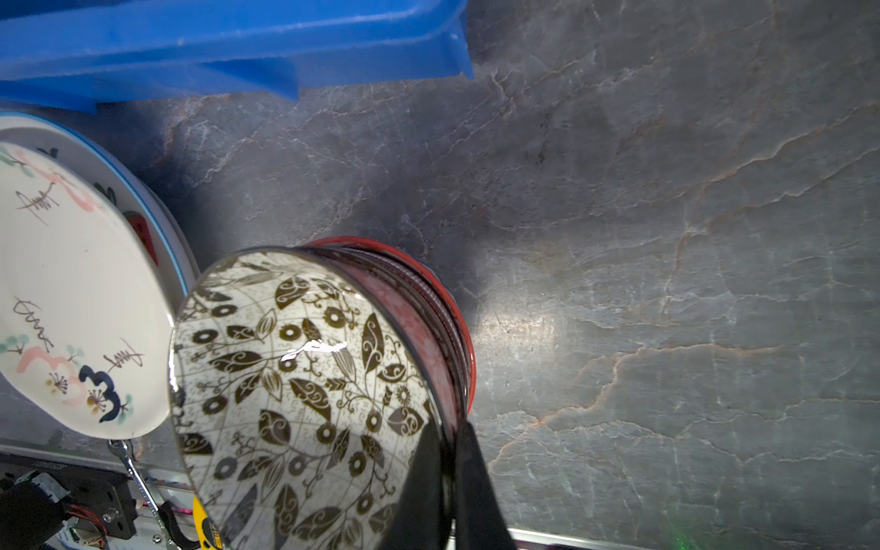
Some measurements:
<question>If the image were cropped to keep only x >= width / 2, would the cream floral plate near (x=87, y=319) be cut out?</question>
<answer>Yes</answer>
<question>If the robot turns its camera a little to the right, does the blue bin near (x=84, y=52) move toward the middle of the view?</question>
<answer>No</answer>
